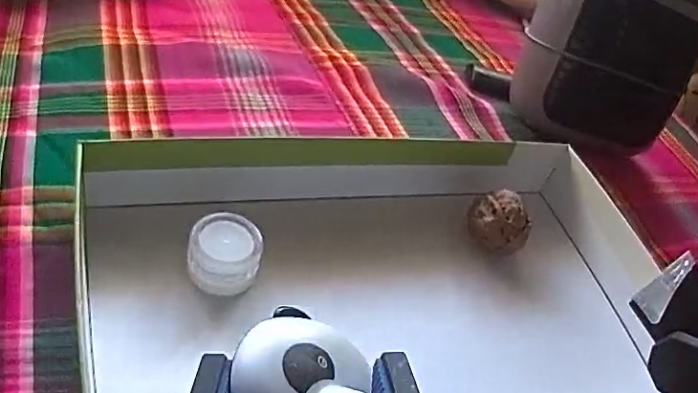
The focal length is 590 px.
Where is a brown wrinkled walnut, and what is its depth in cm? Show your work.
Position in the image: (494, 220)
Endpoints: (486, 194), (511, 253)
Size in the image = √((511 − 486)² + (253 − 194)²) = 64 px
Actual size ≈ 2.9 cm
Distance from the camera = focal length × actual size ÷ size in the image = 590 × 2.9 ÷ 64 = 26.7 cm
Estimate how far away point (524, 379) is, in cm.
22.1
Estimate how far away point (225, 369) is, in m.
0.113
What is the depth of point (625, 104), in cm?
32.8
